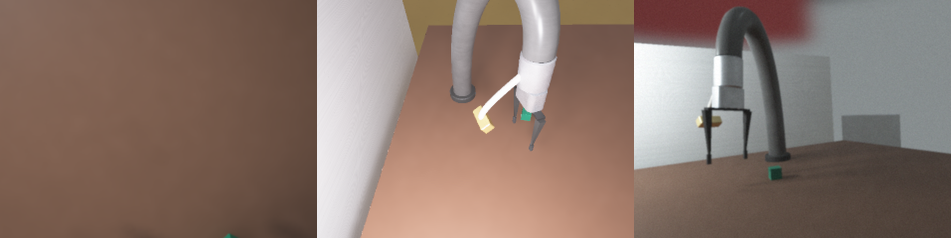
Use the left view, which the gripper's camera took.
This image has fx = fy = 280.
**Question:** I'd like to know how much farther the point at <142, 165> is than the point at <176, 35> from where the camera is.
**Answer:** 2.8 cm.

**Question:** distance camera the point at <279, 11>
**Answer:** 13.0 cm.

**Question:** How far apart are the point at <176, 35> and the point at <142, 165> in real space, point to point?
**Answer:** 7.5 cm.

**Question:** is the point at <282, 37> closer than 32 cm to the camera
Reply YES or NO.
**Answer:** YES.

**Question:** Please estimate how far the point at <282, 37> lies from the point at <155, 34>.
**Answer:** 6.5 cm.

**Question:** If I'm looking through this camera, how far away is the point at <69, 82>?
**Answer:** 14.0 cm.

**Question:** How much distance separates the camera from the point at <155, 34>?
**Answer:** 13.3 cm.

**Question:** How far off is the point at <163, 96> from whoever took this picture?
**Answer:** 14.6 cm.

